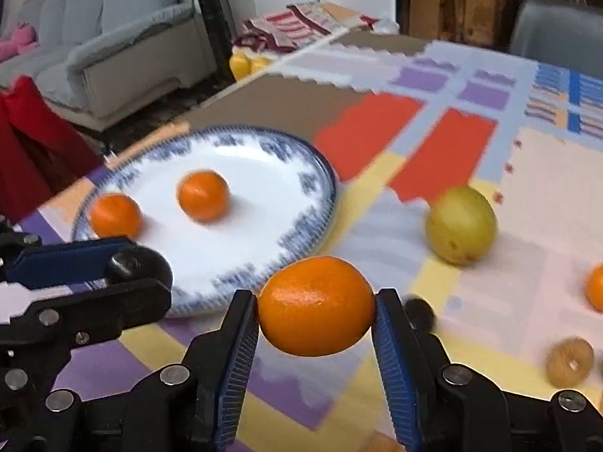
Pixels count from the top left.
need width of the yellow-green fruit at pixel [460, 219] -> around 46 millimetres
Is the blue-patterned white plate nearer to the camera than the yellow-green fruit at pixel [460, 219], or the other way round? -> the yellow-green fruit
